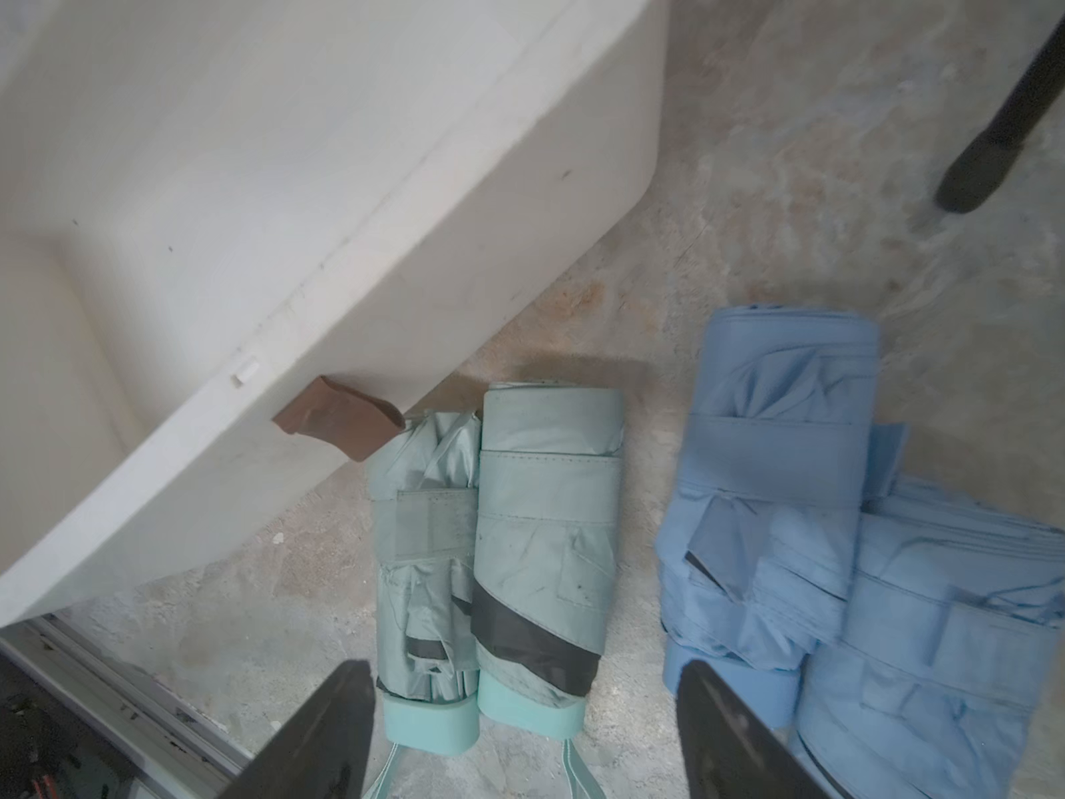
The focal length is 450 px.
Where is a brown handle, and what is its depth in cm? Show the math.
Location: (337, 414)
Endpoints: (293, 399), (390, 439)
Size in pixels = sqrt((390 - 293)^2 + (439 - 399)^2) = 105 px
Real size ≈ 3.4 cm
Depth = focal length * real size / size in pixels = 450 * 3.4 / 105 = 14.6 cm
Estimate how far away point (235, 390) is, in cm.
12.2
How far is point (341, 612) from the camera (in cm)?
27.9
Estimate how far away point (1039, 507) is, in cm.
18.4
